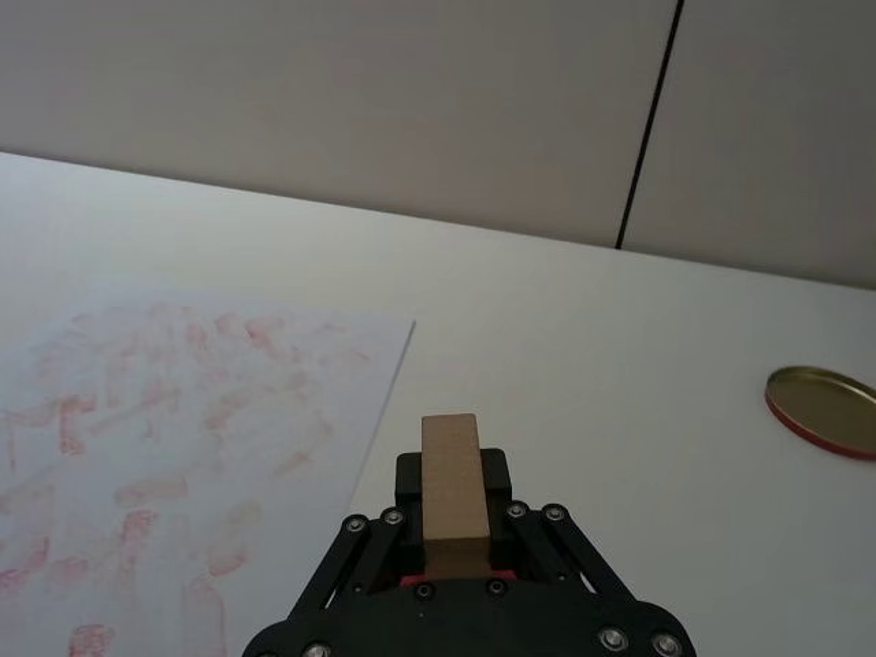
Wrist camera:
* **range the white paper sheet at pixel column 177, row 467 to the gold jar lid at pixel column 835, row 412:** 33.0 cm
